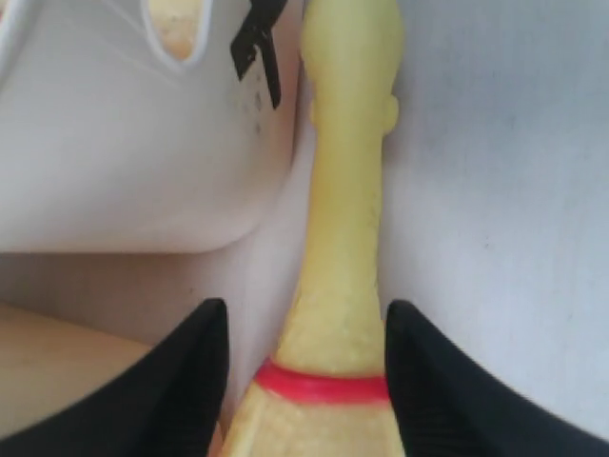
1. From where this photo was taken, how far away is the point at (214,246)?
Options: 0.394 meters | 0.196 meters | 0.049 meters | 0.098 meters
0.196 meters
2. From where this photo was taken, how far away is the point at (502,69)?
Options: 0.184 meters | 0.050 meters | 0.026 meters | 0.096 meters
0.184 meters
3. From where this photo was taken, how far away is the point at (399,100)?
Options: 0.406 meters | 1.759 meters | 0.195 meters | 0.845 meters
0.195 meters
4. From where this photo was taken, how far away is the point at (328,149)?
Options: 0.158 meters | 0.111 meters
0.158 meters
